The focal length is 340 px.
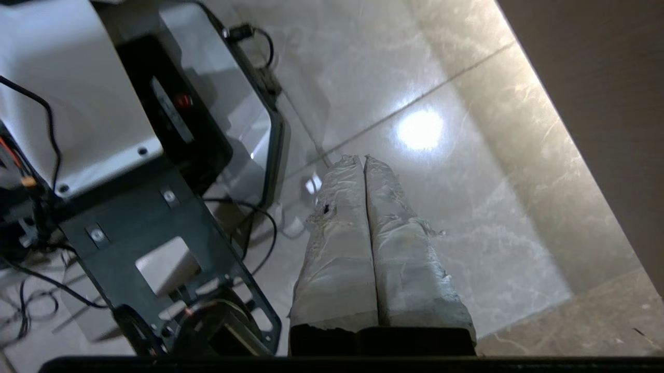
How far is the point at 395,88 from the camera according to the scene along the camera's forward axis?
73.8 cm

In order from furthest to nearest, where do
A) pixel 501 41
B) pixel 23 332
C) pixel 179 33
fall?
pixel 23 332 > pixel 501 41 > pixel 179 33

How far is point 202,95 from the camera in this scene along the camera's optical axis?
55.5cm

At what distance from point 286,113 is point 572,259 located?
0.715m

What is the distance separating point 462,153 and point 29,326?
117.6 centimetres

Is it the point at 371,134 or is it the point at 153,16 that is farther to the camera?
the point at 371,134

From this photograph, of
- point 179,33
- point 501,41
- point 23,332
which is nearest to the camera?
point 179,33

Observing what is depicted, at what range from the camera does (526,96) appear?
2.299ft

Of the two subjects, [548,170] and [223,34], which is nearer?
[223,34]

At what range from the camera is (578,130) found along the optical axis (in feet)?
1.586

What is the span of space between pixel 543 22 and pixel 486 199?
39.6cm

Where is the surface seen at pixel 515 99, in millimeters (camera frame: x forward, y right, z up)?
(704, 385, 186)

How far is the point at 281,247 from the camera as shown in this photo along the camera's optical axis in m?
0.827

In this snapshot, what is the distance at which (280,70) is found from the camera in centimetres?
77.0

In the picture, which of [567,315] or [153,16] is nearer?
[153,16]

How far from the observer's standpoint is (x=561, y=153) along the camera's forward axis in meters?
0.704

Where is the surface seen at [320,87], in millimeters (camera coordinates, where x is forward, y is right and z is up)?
(762, -31, 227)

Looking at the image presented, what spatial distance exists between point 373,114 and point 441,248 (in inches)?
13.48

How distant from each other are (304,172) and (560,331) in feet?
2.084

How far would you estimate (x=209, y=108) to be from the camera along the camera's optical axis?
0.557m

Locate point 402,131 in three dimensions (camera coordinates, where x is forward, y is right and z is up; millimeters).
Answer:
(747, 153, 126)

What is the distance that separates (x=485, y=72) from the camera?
0.706 metres

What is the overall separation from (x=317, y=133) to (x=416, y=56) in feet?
0.896
